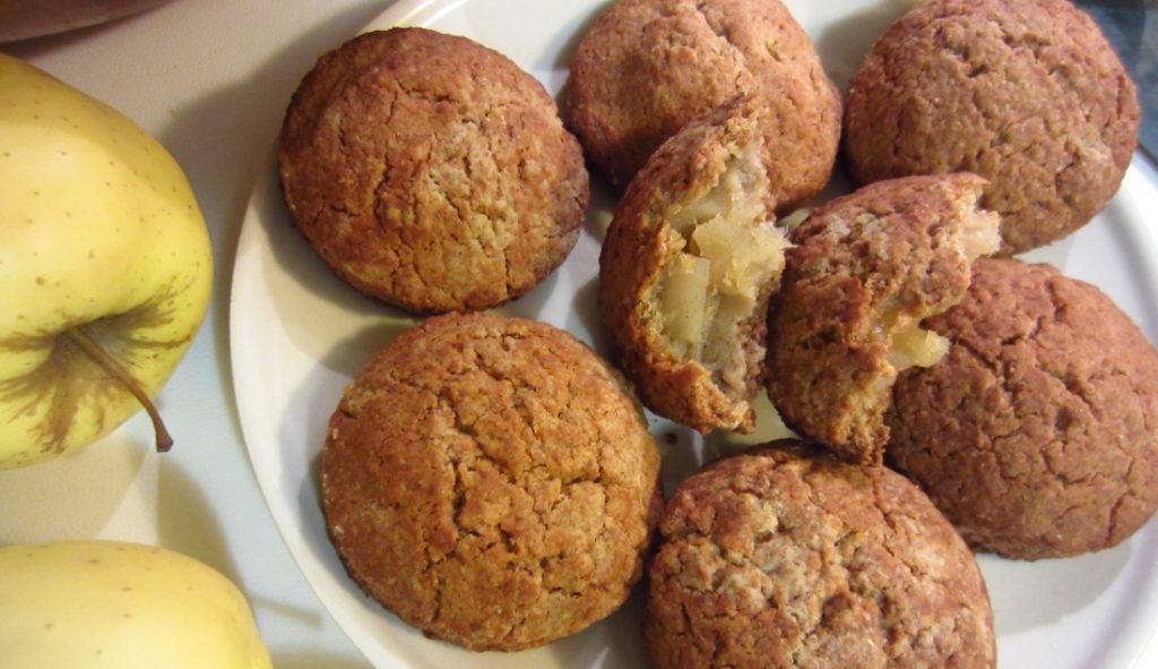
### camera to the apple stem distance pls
Roughly 9.3 inches from the viewpoint.

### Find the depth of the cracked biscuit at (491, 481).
About 9.1 inches.

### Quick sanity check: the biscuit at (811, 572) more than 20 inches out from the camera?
no

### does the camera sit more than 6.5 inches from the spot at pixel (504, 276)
yes

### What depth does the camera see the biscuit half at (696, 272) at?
I'd say 9.3 inches.

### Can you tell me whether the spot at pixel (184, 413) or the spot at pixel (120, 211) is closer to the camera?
The spot at pixel (120, 211) is closer to the camera.

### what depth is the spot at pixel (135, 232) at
9.0 inches or so.

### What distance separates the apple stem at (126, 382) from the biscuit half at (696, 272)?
Just about 4.2 inches.

